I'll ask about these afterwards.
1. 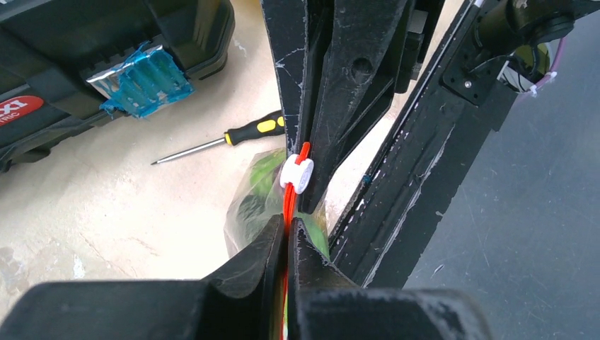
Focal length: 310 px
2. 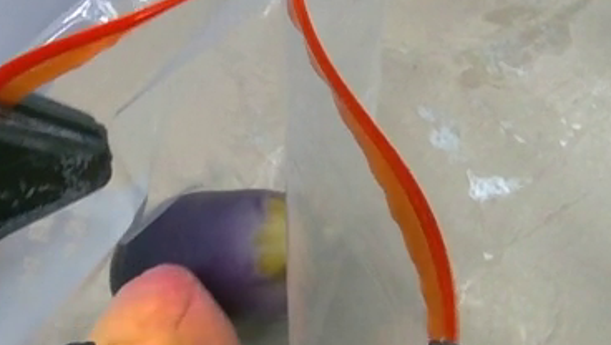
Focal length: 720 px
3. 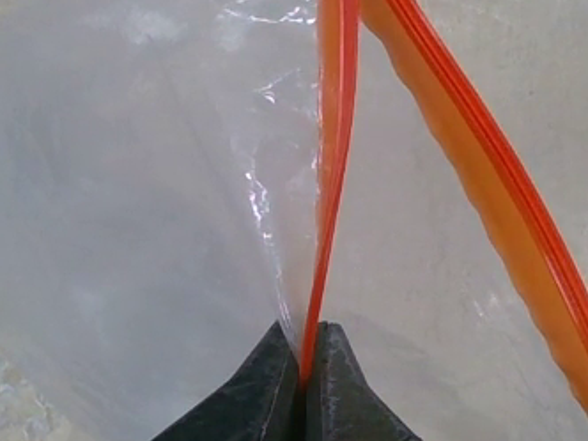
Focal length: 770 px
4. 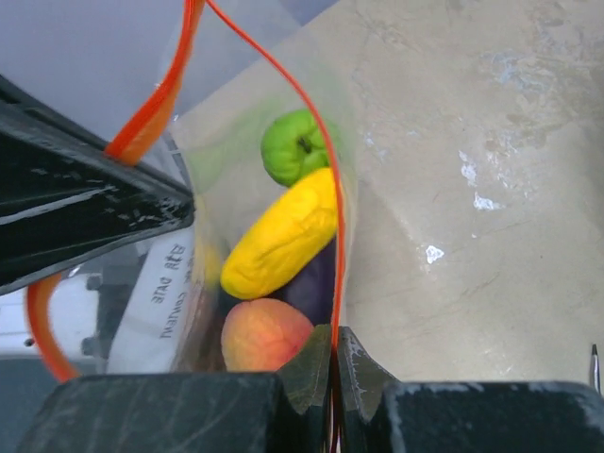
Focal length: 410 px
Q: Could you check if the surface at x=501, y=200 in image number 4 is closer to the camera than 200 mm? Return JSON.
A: {"result": false}
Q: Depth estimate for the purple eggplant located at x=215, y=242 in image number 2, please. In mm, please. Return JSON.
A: {"result_mm": 318}
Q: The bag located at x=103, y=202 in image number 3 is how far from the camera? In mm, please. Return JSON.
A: {"result_mm": 329}
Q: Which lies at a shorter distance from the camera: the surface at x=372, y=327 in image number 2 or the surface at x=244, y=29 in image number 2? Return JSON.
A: {"result": "surface at x=372, y=327 in image number 2"}
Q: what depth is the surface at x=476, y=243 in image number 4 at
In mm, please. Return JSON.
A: {"result_mm": 379}
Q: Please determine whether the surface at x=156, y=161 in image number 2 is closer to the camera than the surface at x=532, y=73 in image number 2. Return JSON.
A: {"result": false}
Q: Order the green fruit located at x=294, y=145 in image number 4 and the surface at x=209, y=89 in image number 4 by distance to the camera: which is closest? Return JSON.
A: {"result": "green fruit located at x=294, y=145 in image number 4"}
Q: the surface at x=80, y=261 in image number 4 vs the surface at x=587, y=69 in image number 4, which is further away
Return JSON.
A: {"result": "surface at x=587, y=69 in image number 4"}
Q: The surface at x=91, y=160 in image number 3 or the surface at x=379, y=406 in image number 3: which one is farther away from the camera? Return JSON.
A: {"result": "surface at x=91, y=160 in image number 3"}
